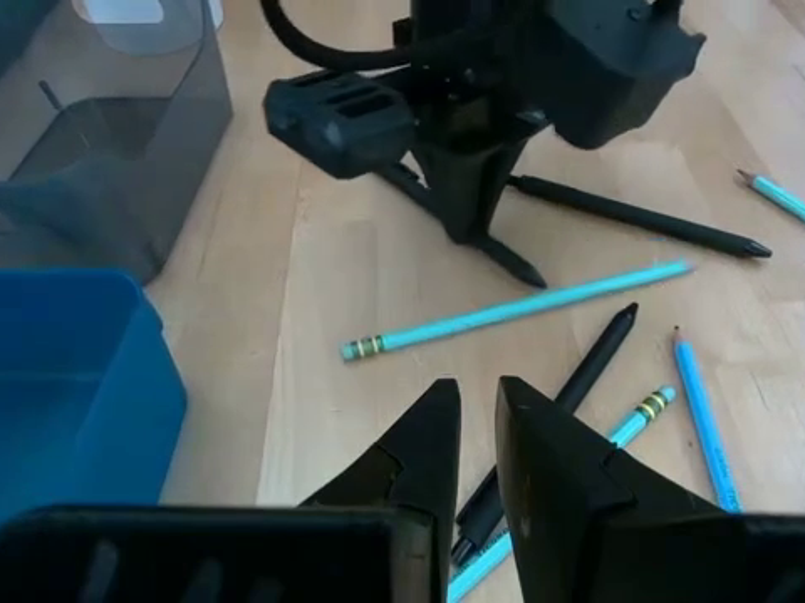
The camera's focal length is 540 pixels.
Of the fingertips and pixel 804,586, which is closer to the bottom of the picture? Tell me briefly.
Pixel 804,586 is closer to the bottom edge than the fingertips.
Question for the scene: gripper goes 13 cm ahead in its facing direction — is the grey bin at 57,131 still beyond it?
yes
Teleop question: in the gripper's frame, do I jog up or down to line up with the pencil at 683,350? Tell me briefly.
Shift down.
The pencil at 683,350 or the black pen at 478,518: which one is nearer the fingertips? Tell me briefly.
The black pen.
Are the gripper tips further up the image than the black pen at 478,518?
Yes.
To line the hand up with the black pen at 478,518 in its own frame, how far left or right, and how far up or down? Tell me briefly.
You'd move 0.8 cm right and 9.0 cm down.
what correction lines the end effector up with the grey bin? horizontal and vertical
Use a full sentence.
Move 25.9 cm left and 4.3 cm up to align with the grey bin.
